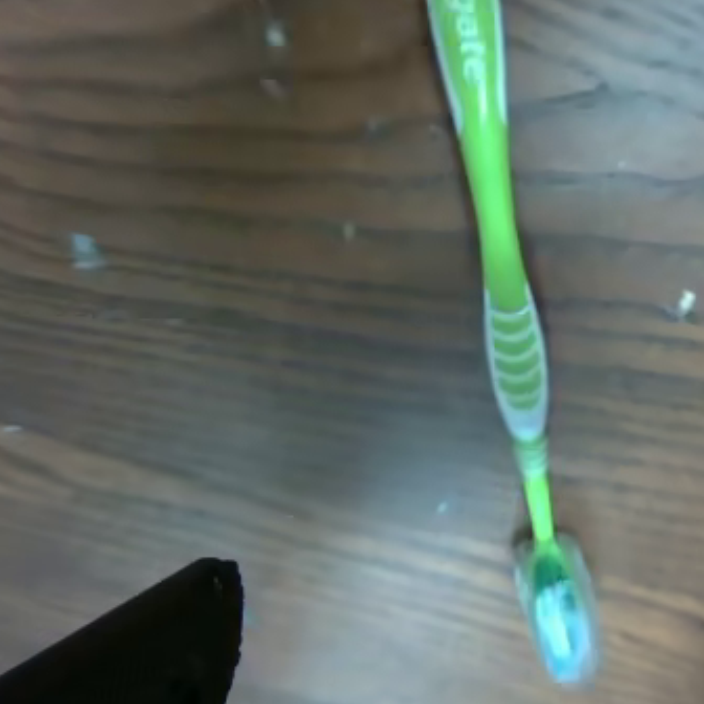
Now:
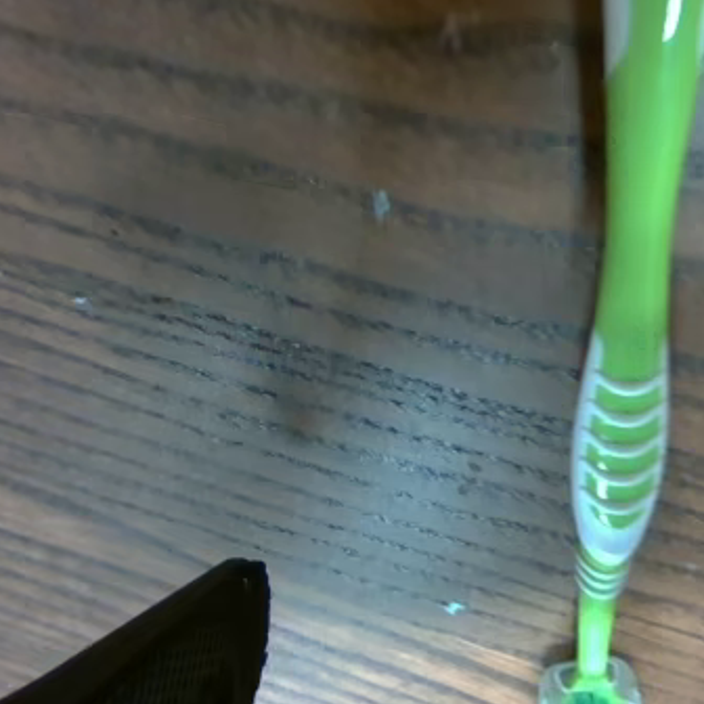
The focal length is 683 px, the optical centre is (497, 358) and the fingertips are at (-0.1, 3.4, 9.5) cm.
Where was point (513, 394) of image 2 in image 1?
[450, 341]
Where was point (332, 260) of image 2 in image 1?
[322, 271]
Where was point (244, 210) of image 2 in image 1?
[267, 249]
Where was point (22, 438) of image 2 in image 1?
[138, 425]
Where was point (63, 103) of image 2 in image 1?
[160, 202]
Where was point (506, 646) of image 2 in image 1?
[484, 536]
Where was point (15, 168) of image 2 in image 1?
[135, 245]
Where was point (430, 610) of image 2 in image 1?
[427, 514]
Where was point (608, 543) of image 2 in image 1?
[525, 422]
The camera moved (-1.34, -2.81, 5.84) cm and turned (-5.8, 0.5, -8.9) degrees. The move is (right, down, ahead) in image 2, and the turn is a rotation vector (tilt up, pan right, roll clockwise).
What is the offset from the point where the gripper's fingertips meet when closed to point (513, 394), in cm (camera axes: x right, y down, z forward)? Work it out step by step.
In image 1: (450, 341)
Lens distortion: small
Without the rotation = (450, 341) rotated by (5.8, -0.5, 8.9) degrees = (452, 264)
Shift in y = 264 − 394 = -130 px
Pixels from centre = 264 − 358 = -94 px
Depth = (focal length × move down − pixels from centre × move ahead) / shift = (683 × (-2.81) − (-94) × 5.84) / (-130) = (-1919.23 − (-548.96)) / (-130) = -1370.27 / (-130) = 10.5 cm
Right of the camera = (x − centre x) × depth / focal length = (513 − 497) × 10.5 / 683 = 0.2 cm
Down from the camera = (y − centre y) × depth / focal length = (394 − 358) × 10.5 / 683 = 0.6 cm
Offset = (right, down, depth) − fingertips = (0.2, 0.6, 10.5) − (-0.1, 3.4, 9.5) = (0.3, -2.8, 1.0) cm
Would closing now pinch that exact spot? no
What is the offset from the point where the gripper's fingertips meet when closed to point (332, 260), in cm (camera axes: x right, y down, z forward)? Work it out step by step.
In image 1: (322, 271)
Lens distortion: small
Without the rotation = (322, 271) rotated by (5.8, -0.5, 8.9) degrees = (333, 172)
Shift in y = 172 − 260 = -88 px
Pixels from centre = 172 − 358 = -186 px
Depth = (focal length × move down − pixels from centre × move ahead) / shift = (683 × (-2.81) − (-186) × 5.84) / (-88) = (-1919.23 − (-1086.24)) / (-88) = -832.99 / (-88) = 9.5 cm
Right of the camera = (x − centre x) × depth / focal length = (332 − 497) × 9.5 / 683 = -2.3 cm
Down from the camera = (y − centre y) × depth / focal length = (260 − 358) × 9.5 / 683 = -1.4 cm
Offset = (right, down, depth) − fingertips = (-2.3, -1.4, 9.5) − (-0.1, 3.4, 9.5) = (-2.2, -4.8, 0.0) cm
Would closing now pinch that exact spot? no
